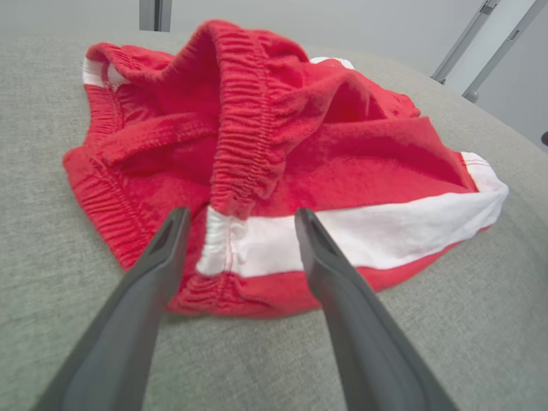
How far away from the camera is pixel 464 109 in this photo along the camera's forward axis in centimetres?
40.2

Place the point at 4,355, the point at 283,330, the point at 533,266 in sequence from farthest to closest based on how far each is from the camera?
the point at 533,266
the point at 283,330
the point at 4,355

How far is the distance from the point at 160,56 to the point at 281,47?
0.332 feet

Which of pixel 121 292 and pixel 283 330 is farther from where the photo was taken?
pixel 283 330

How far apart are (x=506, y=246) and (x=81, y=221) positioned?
0.890 ft

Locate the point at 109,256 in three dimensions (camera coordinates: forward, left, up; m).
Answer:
(0.110, 0.067, -0.021)

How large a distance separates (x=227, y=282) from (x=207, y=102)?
8.3 cm

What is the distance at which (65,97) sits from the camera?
0.522 feet

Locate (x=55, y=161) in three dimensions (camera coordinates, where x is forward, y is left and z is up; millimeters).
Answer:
(127, 107, 21)

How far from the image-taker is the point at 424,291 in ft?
0.514

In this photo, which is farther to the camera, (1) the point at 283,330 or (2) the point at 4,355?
(1) the point at 283,330

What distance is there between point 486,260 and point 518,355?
0.060 meters

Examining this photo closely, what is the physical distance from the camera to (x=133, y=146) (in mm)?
115

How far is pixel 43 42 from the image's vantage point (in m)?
0.196

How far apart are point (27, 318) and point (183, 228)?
2.45 inches

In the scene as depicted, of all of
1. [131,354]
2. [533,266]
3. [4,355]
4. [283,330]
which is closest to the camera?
[131,354]

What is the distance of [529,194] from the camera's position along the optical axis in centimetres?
28.6

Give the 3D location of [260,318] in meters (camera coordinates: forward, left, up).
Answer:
(0.116, 0.006, -0.046)

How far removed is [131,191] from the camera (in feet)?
0.392

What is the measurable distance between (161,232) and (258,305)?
0.165ft

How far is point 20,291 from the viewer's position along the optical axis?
0.091m

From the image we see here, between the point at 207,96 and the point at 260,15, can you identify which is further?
the point at 260,15

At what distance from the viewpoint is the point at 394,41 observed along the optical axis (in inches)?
33.85
